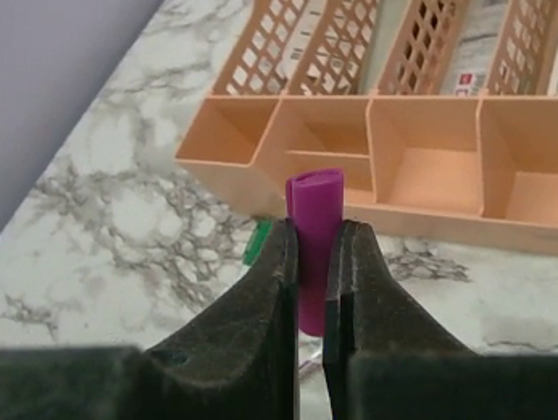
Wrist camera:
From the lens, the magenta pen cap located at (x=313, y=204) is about 13.8 cm away.
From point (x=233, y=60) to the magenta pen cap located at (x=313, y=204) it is 42.9 cm.
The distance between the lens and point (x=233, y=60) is 54.5 cm.
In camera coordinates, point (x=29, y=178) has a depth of 80.2 cm.
